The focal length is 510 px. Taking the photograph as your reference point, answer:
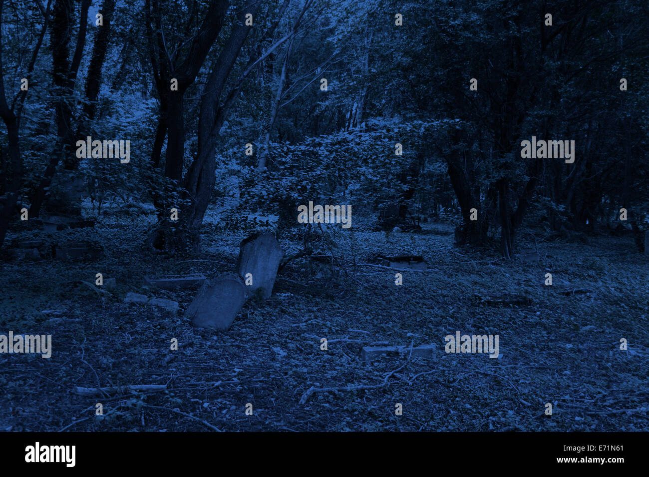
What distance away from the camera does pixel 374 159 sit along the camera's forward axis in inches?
457

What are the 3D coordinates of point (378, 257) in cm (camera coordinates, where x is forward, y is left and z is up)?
(1220, -129, -45)

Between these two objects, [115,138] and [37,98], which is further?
[115,138]

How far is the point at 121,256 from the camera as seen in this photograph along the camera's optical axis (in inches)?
425

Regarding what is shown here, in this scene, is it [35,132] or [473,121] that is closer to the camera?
[35,132]

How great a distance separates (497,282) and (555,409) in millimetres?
6335

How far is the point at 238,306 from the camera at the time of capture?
6793 mm

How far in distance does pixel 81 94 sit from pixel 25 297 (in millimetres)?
6583

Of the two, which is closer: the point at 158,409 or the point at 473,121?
the point at 158,409

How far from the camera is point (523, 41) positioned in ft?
42.5

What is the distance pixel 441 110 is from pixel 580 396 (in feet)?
33.5

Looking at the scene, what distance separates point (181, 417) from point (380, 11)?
16359mm

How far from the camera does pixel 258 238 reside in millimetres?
8008

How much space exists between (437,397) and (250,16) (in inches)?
358

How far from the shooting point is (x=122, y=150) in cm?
1007

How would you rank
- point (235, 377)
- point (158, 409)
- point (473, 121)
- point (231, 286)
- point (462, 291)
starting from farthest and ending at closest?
point (473, 121), point (462, 291), point (231, 286), point (235, 377), point (158, 409)

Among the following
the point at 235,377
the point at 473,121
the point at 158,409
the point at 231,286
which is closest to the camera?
the point at 158,409

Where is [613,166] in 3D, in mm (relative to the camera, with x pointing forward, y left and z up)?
(22188, -12612, 3134)

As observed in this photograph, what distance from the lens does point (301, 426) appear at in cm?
416

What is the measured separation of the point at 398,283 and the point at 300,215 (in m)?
2.40

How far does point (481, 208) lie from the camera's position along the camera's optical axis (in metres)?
15.5

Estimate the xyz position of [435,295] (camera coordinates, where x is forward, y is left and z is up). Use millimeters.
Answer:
(9422, -2047, -1063)

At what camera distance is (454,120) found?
41.5 ft
